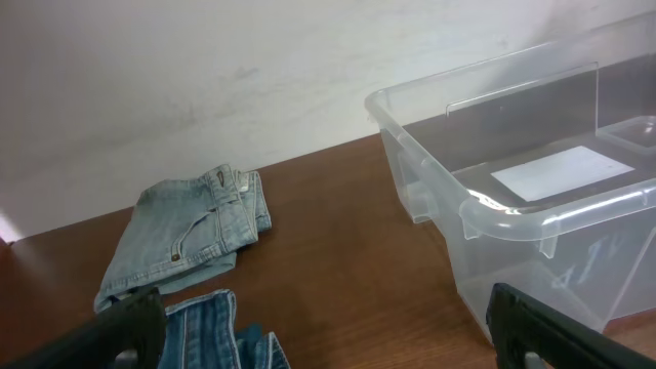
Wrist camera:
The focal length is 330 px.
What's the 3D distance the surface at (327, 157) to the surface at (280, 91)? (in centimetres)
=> about 14 centimeters
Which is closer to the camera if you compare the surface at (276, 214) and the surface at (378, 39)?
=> the surface at (276, 214)
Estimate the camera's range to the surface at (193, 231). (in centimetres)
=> about 43 centimeters
